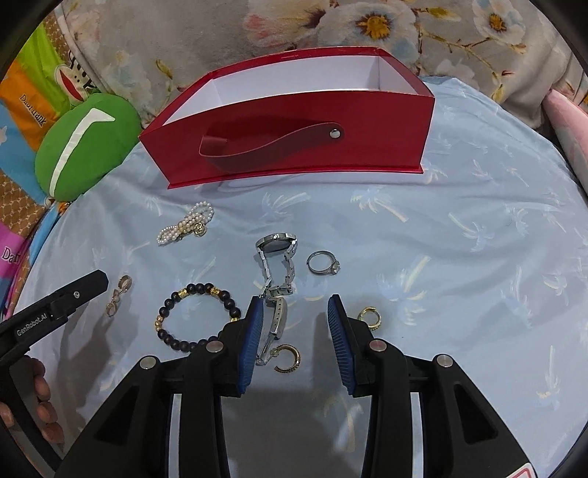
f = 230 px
Query: Length of the straight line joining the silver watch @ (276, 257) and the spot at (307, 379)?
Result: 9.1 cm
Query: Depth-wise, the silver watch @ (276, 257) or the spot at (177, 175): which comes first?
Result: The silver watch @ (276, 257)
Query: From this vantage point, how far off is the spot at (307, 336)?
Result: 13.2 cm
Query: Is distance camera to the spot at (123, 271) smaller than 10 cm? Write 1 for yes and 0 for no.
Result: 0
Query: Tell me if the spot at (446, 320) is farther away than the spot at (384, 138). Write 1 for yes and 0 for no.
Result: 0
Query: Tell me the distance between the spot at (307, 336) and the spot at (384, 138).
Result: 18.8 cm
Query: I want to know how far the spot at (446, 320) is from the spot at (341, 311).
Result: 8.0 cm
Query: Would you say the spot at (341, 311) sits under 20 cm away from the camera? Write 1 for yes and 0 for no.
Result: 1
